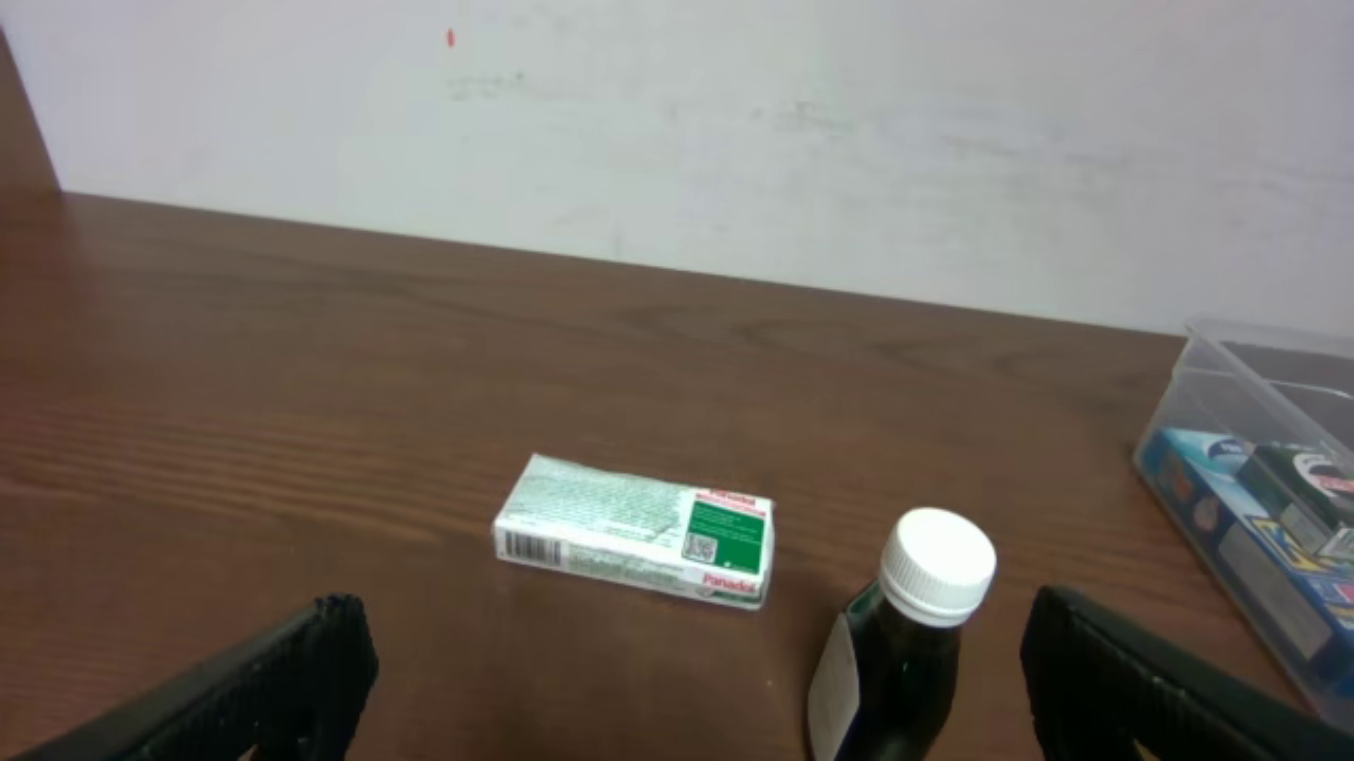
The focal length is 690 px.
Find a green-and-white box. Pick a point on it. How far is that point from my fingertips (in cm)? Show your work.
Where the fingertips would meet: at (676, 625), depth ≈ 9.5 cm
Green-and-white box: at (627, 529), depth ≈ 30.3 cm
Ahead = object depth − fingertip depth = 30.3 − 9.5 = 20.8 cm
Right of the fingertips ≈ -2.4 cm
Down from the fingertips ≈ 3.1 cm
Distance = √(ahead² + right² + down²) = √(20.8² + (-2.4)² + 3.1²) = 21.2 cm
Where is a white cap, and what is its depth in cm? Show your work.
Location: (938, 567)
Edges: (918, 622), (955, 514)
Size in the image = √((955 − 918)² + (622 − 514)²) = 114 px
True size ≈ 3.4 cm
Distance from the camera = focal length × true size / size in the image = 690 × 3.4 / 114 = 20.6 cm
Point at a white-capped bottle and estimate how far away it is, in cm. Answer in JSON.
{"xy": [881, 690], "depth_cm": 21.0}
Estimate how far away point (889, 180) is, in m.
0.571
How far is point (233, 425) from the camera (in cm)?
37.4
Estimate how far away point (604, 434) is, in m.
0.406
